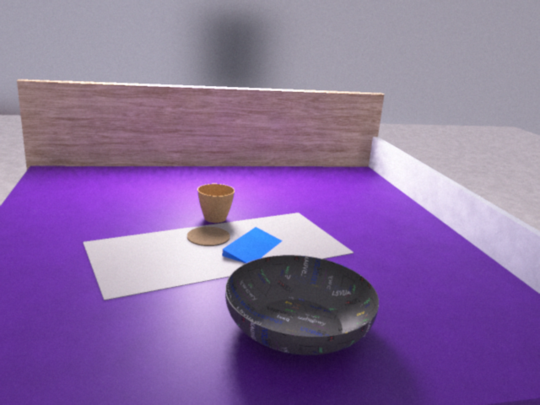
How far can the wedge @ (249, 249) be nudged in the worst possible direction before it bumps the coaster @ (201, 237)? Approximately 1.1 inches
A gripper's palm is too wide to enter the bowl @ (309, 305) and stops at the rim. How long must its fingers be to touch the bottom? Approximately 2.6 inches
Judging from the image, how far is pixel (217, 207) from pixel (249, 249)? Approximately 6.7 inches
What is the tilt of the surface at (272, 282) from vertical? Approximately 48°
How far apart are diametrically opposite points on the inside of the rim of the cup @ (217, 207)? Approximately 3.6 inches
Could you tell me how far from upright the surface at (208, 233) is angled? Approximately 90°
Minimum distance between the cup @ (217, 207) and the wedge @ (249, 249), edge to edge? Approximately 3.6 inches
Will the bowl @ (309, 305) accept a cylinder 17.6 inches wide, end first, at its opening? No
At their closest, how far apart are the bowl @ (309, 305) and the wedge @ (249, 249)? Approximately 4.2 inches
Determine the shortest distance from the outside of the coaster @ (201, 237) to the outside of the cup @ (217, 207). Approximately 1.3 inches
